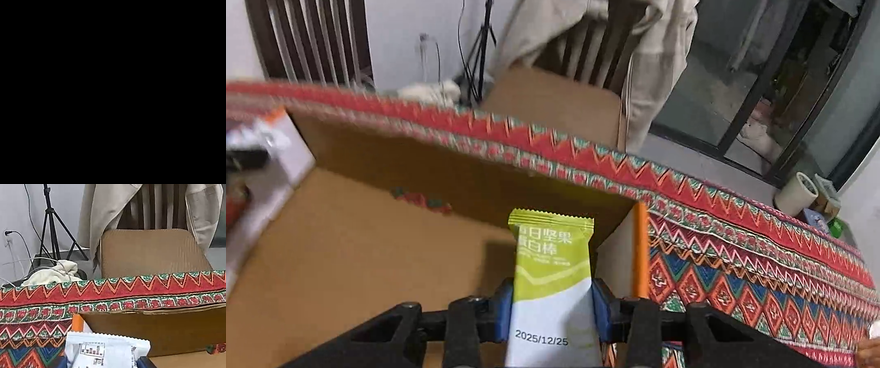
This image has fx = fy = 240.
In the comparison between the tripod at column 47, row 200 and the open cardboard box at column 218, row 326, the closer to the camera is the open cardboard box.
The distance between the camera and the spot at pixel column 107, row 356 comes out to 13cm.
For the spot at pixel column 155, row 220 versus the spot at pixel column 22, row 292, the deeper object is the spot at pixel column 155, row 220.
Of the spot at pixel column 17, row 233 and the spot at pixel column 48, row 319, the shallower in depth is the spot at pixel column 48, row 319.
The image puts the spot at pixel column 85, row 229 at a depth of 101cm.
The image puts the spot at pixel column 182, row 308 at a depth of 21cm.
